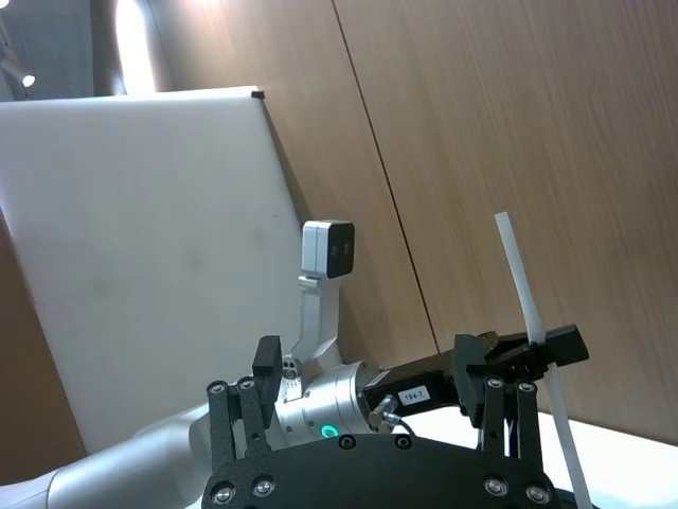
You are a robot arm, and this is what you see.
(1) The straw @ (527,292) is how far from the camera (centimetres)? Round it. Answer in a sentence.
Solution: The distance between the lens and the straw @ (527,292) is 26 cm.
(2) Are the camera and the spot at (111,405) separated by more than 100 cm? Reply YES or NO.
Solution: NO
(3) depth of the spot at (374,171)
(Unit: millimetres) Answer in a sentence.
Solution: From the viewpoint of this photo, the spot at (374,171) is 708 mm away.
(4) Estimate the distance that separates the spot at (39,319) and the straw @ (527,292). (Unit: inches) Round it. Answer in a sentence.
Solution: The actual distance between the spot at (39,319) and the straw @ (527,292) is close to 32 in.
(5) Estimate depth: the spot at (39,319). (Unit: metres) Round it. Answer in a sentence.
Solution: The distance between the lens and the spot at (39,319) is 0.72 m.
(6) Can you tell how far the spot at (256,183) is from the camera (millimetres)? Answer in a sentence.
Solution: In camera coordinates, the spot at (256,183) has a depth of 947 mm.
